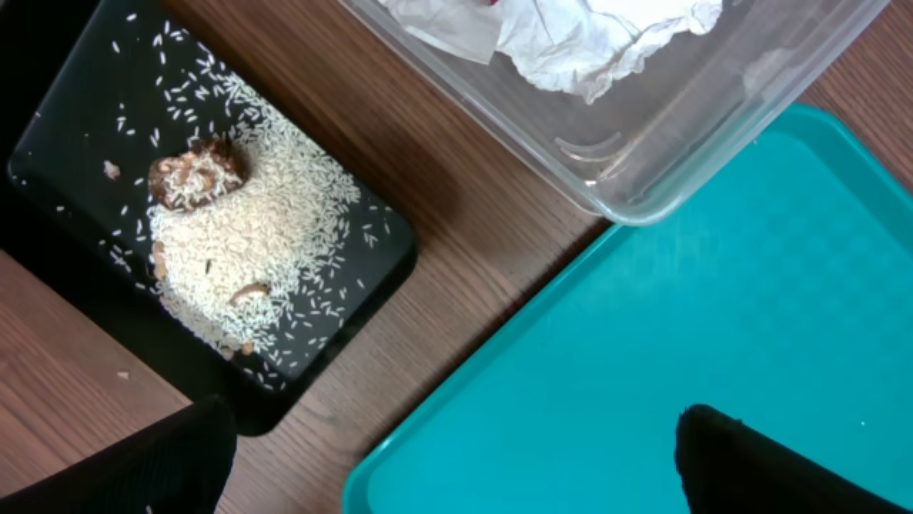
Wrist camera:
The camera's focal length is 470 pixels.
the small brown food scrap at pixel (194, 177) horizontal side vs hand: left
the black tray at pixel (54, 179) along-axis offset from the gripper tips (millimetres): 239
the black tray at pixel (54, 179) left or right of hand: left
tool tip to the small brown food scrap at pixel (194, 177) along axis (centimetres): 21
